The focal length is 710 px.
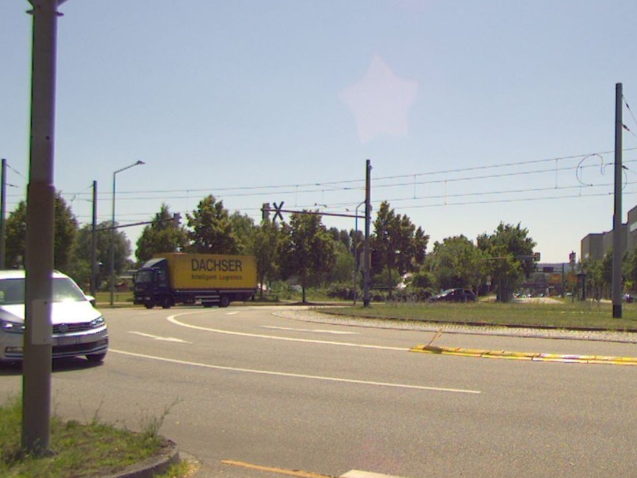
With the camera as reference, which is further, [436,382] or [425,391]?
[436,382]

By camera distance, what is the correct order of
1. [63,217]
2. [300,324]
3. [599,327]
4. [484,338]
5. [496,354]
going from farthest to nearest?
1. [63,217]
2. [300,324]
3. [599,327]
4. [484,338]
5. [496,354]

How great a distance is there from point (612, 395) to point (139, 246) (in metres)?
63.9

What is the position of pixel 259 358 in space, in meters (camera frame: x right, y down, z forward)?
(-1.01, 2.03, 12.58)

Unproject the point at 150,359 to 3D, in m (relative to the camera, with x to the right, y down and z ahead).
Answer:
(-2.81, 1.98, 12.40)

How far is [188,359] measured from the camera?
12.8m

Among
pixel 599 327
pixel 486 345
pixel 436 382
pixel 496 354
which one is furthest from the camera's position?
pixel 599 327

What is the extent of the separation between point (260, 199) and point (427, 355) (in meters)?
35.3

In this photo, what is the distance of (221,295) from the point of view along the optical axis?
173ft

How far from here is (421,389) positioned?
8.82 m

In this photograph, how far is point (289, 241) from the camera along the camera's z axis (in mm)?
71429

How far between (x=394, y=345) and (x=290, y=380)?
15.8 ft

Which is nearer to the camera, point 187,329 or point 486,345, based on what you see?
point 486,345

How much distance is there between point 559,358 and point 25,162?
29.7ft

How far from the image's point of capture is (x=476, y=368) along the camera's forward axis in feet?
35.4

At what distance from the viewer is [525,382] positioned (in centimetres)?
933

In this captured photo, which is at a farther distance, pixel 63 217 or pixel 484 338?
pixel 63 217

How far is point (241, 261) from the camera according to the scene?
53861mm

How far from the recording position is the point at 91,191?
52852 mm

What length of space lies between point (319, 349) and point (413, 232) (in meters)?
61.7

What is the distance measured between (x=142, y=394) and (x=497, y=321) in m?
13.2

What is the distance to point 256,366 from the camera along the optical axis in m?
11.5

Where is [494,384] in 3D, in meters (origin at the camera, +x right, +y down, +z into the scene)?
(2.32, 1.85, 9.08)
